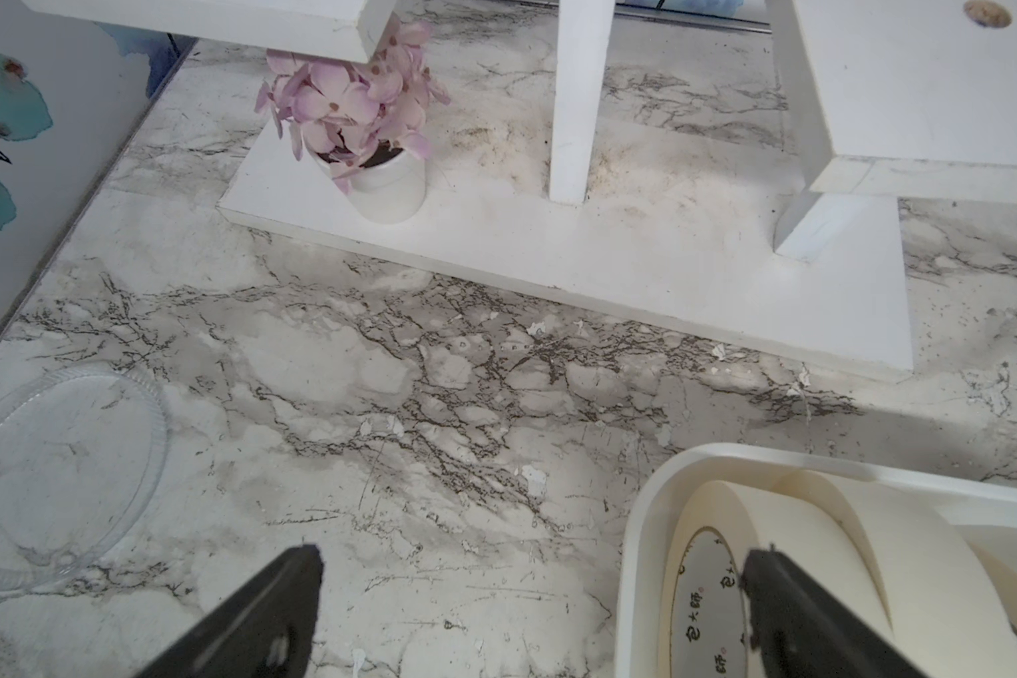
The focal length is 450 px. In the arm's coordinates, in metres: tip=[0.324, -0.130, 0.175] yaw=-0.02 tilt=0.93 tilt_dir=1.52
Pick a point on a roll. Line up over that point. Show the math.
Roll: at (952, 635)
Going straight down, the gripper lands at: (516, 561)
Offset right in the image ≈ 0.126 m
Offset up in the image ≈ -0.017 m
Image right, in the arm's axes = (cos(yaw), sin(yaw)) = (cos(-0.02), sin(-0.02)) = (1.000, -0.020)
Image up, in the arm's axes = (-sin(yaw), cos(yaw)) = (0.020, 1.000)
Move = offset right × image right + offset up × image up = 0.126 × (1.000, -0.020) + (-0.017) × (0.020, 1.000) = (0.126, -0.020) m
Target = tip + move = (0.324, -0.130) + (0.126, -0.020) = (0.450, -0.150) m
Distance to move = √(0.126² + (-0.020)²) = 0.128 m
Lined up already (within 0.02 m)? 0.128 ≥ 0.02, so no
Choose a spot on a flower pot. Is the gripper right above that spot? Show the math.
Flower pot: at (385, 188)
Going straight down, the gripper lands at: (516, 561)
Offset right in the image ≈ -0.083 m
Offset up in the image ≈ 0.185 m
Image right, in the arm's axes = (cos(yaw), sin(yaw)) = (cos(-0.02), sin(-0.02)) = (1.000, -0.020)
Image up, in the arm's axes = (-sin(yaw), cos(yaw)) = (0.020, 1.000)
Move = offset right × image right + offset up × image up = -0.083 × (1.000, -0.020) + 0.185 × (0.020, 1.000) = (-0.079, 0.187) m
Target = tip + move = (0.324, -0.130) + (-0.079, 0.187) = (0.245, 0.057) m
Distance to move = √((-0.079)² + 0.187²) = 0.203 m
Lined up (within 0.02 m)? 0.203 ≥ 0.02, so no
